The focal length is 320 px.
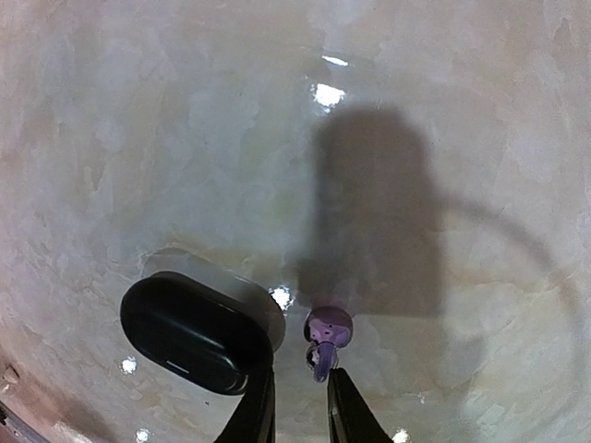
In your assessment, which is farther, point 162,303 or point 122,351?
point 122,351

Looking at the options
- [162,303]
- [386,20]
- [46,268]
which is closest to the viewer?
[386,20]

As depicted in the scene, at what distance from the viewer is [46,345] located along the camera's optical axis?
0.539 feet

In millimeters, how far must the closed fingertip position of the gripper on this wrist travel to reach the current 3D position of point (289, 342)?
32

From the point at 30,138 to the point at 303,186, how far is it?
147 millimetres

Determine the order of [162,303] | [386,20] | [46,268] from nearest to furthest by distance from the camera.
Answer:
[386,20] → [162,303] → [46,268]

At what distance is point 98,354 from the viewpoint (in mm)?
152

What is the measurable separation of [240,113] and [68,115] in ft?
0.287

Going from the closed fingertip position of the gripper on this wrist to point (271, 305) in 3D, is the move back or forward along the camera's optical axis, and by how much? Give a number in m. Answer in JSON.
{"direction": "forward", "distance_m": 0.028}

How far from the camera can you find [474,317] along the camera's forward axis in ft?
0.358

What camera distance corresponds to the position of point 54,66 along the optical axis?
108 mm

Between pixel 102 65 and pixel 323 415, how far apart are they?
190 mm

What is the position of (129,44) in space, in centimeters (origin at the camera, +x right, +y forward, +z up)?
(-6.7, 10.1, 7.1)

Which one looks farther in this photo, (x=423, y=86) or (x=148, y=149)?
(x=148, y=149)

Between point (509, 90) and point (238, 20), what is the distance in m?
0.097

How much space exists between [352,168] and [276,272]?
0.155 feet

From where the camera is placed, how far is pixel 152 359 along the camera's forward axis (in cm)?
11.2

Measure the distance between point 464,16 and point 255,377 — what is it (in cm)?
13.5

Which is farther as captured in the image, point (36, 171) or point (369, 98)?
point (36, 171)

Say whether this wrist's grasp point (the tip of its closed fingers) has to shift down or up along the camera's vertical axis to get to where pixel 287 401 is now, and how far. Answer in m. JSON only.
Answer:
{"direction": "down", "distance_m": 0.034}

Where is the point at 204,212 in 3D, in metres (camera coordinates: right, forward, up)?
(-0.035, 0.115, 0.003)

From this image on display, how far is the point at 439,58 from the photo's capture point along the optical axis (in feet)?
0.286

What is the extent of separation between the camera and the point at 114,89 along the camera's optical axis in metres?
0.107

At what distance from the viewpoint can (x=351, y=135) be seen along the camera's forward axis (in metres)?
0.099

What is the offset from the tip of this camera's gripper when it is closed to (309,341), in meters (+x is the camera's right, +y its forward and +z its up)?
(0.004, 0.019, 0.007)

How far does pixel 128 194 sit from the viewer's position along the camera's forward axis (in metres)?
0.118

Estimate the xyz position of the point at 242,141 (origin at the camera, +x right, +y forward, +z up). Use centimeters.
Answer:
(-1.9, 10.5, 2.7)
